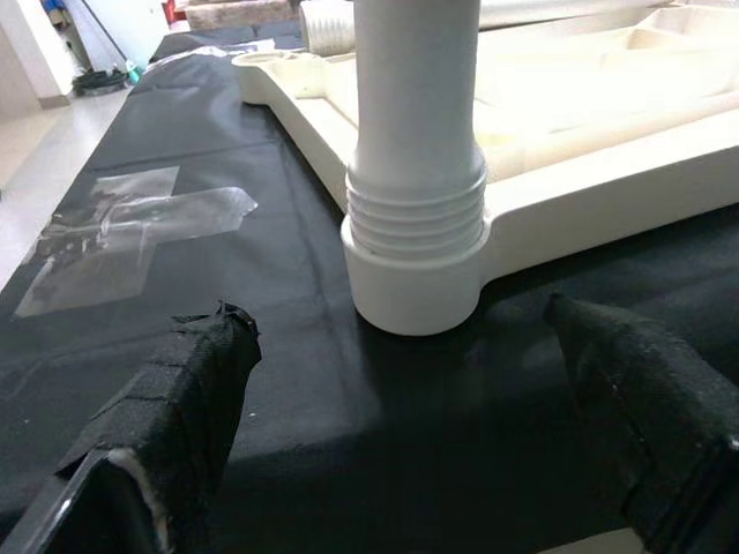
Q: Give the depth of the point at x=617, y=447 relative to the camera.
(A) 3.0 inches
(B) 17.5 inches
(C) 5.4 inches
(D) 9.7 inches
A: (A) 3.0 inches
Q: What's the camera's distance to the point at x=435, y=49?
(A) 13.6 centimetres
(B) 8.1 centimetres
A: (A) 13.6 centimetres
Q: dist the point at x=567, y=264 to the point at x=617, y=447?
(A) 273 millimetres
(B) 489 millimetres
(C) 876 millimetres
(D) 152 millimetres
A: (D) 152 millimetres
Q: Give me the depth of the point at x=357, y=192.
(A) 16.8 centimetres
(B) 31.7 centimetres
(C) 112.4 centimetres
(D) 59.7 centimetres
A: (A) 16.8 centimetres
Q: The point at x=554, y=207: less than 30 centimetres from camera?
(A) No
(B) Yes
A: (B) Yes
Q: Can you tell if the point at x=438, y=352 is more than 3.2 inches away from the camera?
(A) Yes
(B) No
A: (A) Yes
